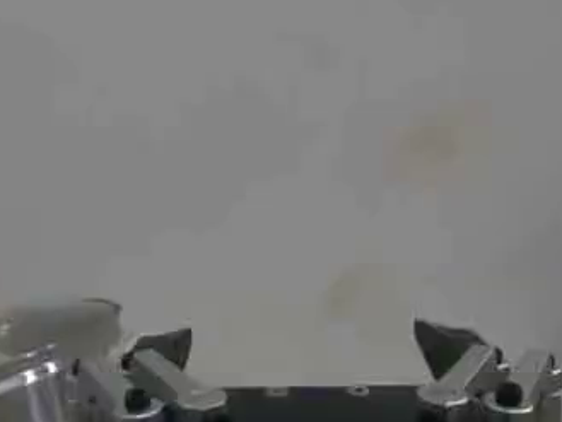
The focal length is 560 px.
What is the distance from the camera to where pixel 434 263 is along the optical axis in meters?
0.744

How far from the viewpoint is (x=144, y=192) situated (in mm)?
699

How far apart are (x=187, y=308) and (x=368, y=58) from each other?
398 mm

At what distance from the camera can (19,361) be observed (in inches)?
14.29

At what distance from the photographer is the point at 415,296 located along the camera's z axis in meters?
0.744

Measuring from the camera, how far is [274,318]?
28.67 inches

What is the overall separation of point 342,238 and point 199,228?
186 millimetres

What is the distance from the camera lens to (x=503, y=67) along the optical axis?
742 millimetres

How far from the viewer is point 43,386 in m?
0.366

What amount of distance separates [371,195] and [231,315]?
239 mm

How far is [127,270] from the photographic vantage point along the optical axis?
0.704 metres

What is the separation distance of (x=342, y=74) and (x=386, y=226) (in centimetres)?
20.6

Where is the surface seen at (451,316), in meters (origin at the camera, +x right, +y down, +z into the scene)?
(0.229, 0.141, 0.750)

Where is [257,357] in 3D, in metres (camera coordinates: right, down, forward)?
(-0.031, 0.191, 0.730)

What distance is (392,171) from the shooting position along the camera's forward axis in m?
0.733

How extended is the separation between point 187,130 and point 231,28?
14.1cm

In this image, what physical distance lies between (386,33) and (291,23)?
12.6 cm

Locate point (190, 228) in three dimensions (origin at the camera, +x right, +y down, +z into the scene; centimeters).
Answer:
(-11.5, 2.1, 70.9)
